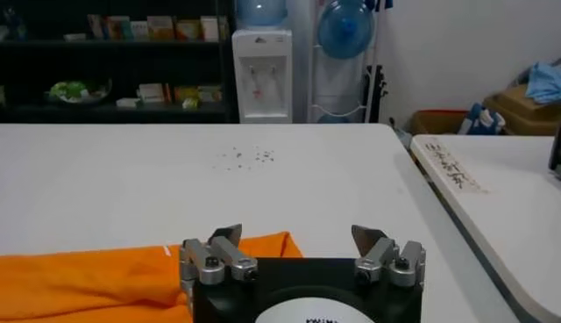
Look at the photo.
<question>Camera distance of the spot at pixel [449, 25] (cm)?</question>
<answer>About 165.9 cm from the camera.</answer>
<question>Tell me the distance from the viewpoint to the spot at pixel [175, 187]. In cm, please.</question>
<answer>Approximately 48.1 cm.</answer>
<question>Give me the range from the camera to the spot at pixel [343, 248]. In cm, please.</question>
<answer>It's about 36.0 cm away.</answer>
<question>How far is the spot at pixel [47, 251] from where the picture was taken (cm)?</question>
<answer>Close to 36.7 cm.</answer>
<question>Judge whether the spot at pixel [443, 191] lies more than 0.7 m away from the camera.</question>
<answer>no</answer>
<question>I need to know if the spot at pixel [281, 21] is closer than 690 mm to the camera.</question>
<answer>no</answer>
